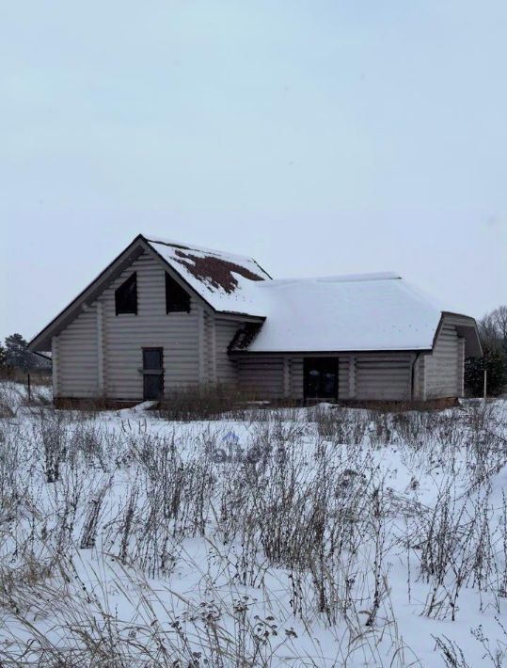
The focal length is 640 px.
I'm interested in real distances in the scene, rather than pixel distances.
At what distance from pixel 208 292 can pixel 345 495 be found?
1443 cm

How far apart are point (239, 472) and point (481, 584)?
12.1 ft

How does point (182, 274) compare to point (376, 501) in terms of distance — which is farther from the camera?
point (182, 274)

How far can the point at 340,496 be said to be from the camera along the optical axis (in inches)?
276

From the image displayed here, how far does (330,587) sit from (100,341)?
1890 centimetres

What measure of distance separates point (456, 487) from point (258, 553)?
3.56m

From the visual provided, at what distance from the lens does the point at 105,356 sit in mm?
22422

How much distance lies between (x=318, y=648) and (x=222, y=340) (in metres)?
17.7

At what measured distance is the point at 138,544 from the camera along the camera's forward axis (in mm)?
5469

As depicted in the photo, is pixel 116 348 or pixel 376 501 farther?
pixel 116 348

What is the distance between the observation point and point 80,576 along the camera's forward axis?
5.13 metres

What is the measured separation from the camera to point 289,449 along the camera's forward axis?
952cm

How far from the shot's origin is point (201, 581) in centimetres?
505

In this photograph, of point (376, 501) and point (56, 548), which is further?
point (376, 501)

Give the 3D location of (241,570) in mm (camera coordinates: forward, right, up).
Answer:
(5188, -99, -1909)

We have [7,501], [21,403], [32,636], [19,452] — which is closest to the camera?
[32,636]

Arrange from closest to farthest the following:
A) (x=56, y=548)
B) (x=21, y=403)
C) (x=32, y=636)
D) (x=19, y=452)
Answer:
(x=32, y=636), (x=56, y=548), (x=19, y=452), (x=21, y=403)

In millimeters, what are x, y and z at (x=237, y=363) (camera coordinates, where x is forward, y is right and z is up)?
(22438, -558, -1034)

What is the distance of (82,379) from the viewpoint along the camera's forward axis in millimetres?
23078

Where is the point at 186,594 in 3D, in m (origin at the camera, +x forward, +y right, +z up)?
(4.79, -0.50, -1.94)

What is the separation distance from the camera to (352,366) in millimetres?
21047

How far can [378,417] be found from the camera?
1415 centimetres

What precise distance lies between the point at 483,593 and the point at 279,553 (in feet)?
5.32
